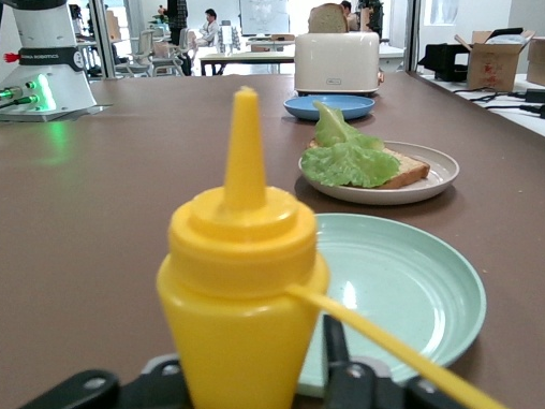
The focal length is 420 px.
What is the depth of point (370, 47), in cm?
106.6
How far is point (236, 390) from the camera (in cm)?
9.7
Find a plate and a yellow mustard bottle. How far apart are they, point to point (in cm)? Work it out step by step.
Plate: pixel (402, 278), depth: about 32.1 cm
Yellow mustard bottle: pixel (242, 237), depth: about 8.7 cm
Gap in the image plane: about 10.8 cm
Depth gap = 32.1 - 8.7 = 23.4 cm
Straight-line distance = sqrt(gap in the image plane^2 + depth gap^2) = sqrt(10.8^2 + 23.4^2) = 25.8 cm
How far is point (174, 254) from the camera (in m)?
0.09
